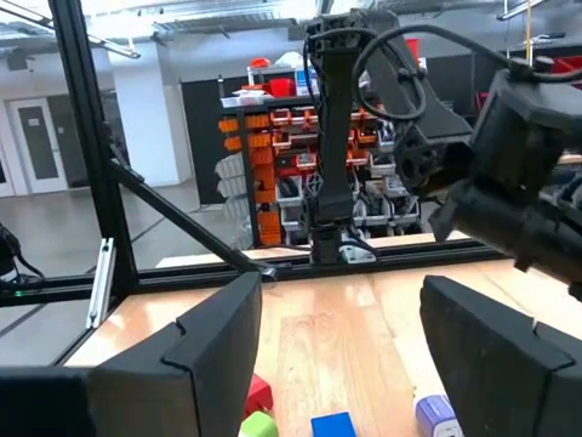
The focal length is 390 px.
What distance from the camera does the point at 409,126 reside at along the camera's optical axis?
1.169ft

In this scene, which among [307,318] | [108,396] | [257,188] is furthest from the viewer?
[257,188]

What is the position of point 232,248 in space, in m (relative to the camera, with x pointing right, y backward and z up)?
(-0.102, -0.690, -0.052)

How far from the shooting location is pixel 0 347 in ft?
7.192

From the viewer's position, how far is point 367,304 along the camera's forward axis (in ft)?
1.882

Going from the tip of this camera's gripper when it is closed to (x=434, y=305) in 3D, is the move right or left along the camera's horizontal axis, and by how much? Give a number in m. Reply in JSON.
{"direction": "right", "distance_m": 0.021}

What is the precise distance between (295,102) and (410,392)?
2209mm

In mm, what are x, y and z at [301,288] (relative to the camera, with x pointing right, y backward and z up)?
(18, -656, -117)

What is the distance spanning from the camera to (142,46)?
193.82 inches

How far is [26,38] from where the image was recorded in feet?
15.939

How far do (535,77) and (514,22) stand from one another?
558.1 centimetres

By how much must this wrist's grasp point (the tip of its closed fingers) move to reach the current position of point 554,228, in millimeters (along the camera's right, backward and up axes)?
(177, -167, 11)

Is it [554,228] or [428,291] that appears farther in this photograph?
[554,228]

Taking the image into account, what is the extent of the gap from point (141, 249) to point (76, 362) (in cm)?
311.4

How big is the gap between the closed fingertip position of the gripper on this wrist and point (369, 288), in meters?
0.539

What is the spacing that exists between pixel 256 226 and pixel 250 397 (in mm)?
2384

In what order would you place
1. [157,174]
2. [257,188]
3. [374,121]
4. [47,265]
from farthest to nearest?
[157,174], [47,265], [257,188], [374,121]

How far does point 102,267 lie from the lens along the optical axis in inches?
25.35

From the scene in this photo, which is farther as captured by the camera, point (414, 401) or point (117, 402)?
point (414, 401)

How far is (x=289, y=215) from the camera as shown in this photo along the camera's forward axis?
2.401 metres

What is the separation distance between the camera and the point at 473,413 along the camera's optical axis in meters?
0.077

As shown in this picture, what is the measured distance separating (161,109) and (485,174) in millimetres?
5332

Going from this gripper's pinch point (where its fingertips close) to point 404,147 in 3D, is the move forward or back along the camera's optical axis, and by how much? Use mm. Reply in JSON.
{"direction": "forward", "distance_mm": 246}

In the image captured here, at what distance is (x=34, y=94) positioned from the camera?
5.014m

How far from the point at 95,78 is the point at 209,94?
13.216ft

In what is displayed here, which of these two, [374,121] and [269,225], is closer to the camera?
[374,121]

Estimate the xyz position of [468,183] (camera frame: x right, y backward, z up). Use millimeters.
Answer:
(140, -304, 27)
